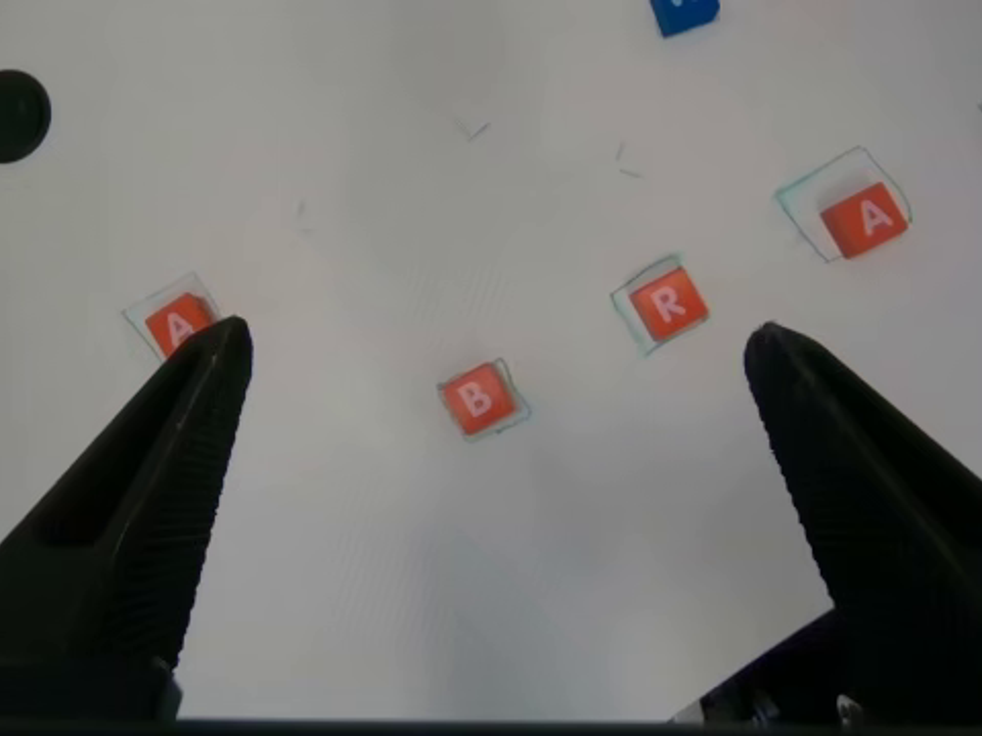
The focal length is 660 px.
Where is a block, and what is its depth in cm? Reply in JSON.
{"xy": [866, 221], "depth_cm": 34.8}
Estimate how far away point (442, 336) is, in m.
0.373
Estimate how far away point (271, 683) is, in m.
0.365
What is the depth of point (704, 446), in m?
0.360
